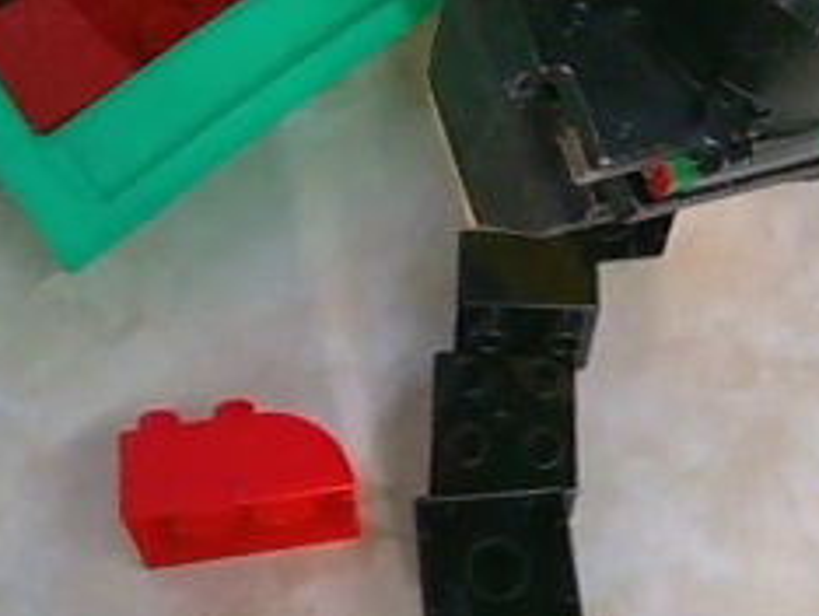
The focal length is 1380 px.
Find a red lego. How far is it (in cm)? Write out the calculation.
Location: (243, 481)
Edges: (121, 496), (346, 462)
Apparent size = sqrt((346 - 121)^2 + (496 - 462)^2) = 228 px
Real size ≈ 4.5 cm
Depth = focal length * real size / apparent size = 1380 * 4.5 / 228 = 27.2 cm
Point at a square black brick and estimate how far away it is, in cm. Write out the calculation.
Location: (498, 586)
Edges: (420, 586), (574, 574)
Apparent size = sqrt((574 - 420)^2 + (586 - 574)^2) = 154 px
Real size ≈ 3.1 cm
Depth = focal length * real size / apparent size = 1380 * 3.1 / 154 = 27.8 cm
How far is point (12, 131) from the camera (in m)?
0.297
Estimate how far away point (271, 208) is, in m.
0.351
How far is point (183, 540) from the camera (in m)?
0.293
